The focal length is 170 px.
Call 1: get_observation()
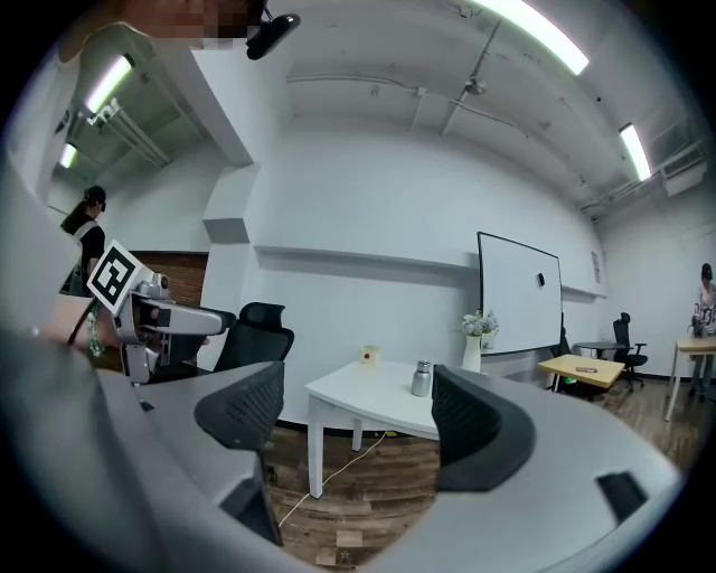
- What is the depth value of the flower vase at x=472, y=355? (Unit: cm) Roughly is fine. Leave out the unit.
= 75
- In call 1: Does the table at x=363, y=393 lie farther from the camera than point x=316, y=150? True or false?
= false
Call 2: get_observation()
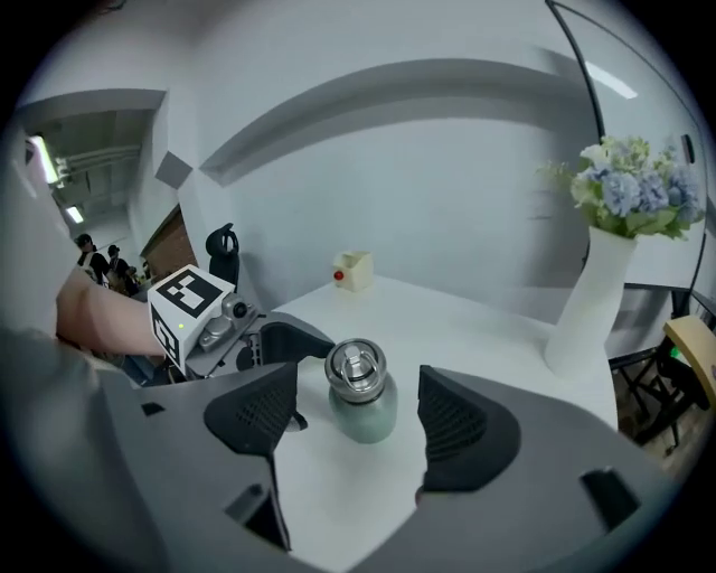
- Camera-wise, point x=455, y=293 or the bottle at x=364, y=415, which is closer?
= bottle at x=364, y=415
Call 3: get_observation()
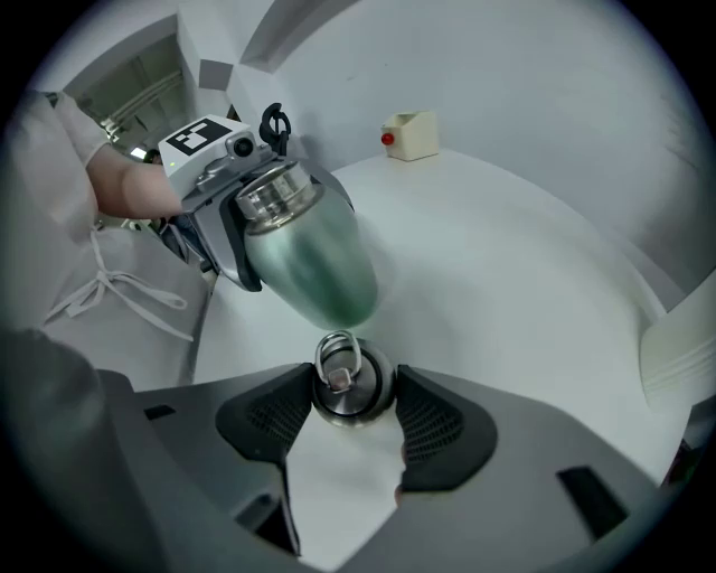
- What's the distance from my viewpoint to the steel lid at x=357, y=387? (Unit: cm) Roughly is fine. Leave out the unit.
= 8
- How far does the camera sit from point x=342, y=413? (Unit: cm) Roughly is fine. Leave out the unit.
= 7
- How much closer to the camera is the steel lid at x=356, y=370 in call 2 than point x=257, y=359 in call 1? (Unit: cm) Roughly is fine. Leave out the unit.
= 69
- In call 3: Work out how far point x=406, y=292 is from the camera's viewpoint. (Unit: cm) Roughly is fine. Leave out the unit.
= 15
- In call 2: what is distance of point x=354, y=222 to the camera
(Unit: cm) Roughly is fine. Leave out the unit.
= 73
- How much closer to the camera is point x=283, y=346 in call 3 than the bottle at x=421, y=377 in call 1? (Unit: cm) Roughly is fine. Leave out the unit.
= 46
